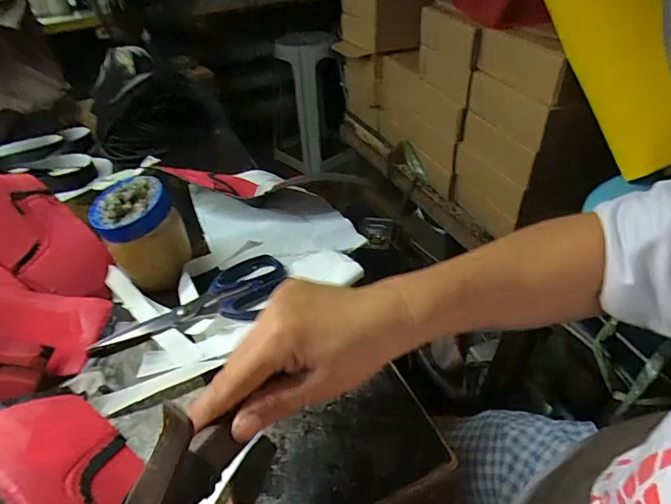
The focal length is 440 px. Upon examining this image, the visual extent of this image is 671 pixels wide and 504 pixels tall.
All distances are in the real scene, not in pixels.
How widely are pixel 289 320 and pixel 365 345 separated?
0.155 feet

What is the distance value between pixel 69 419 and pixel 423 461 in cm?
24.1

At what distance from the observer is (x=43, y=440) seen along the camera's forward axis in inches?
10.55

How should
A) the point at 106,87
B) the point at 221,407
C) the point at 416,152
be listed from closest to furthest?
the point at 221,407
the point at 106,87
the point at 416,152

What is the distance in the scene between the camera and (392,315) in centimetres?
27.0

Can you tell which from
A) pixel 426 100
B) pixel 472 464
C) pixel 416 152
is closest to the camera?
pixel 472 464

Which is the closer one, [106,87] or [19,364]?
[19,364]

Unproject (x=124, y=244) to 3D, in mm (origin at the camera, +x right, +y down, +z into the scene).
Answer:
(-207, -7, 429)

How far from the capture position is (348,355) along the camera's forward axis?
25.3 centimetres

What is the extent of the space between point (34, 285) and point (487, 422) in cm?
54.2

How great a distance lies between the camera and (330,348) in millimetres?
249

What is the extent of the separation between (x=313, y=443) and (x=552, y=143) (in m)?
0.630

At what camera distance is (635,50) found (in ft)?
2.138

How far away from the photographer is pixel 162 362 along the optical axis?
0.366 meters

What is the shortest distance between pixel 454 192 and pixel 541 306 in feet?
2.443

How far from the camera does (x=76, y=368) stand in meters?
0.366

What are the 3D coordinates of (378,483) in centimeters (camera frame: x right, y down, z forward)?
(2.9, 15.6, 29.6)

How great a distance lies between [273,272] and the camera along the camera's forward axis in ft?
1.499

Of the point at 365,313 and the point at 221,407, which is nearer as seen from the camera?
the point at 221,407

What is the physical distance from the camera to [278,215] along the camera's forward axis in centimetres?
55.0

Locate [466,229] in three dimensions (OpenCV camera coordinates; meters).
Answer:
(0.303, -0.052, 1.008)

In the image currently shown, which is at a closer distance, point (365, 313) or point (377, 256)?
point (365, 313)

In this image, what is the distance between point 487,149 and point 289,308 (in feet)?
2.615
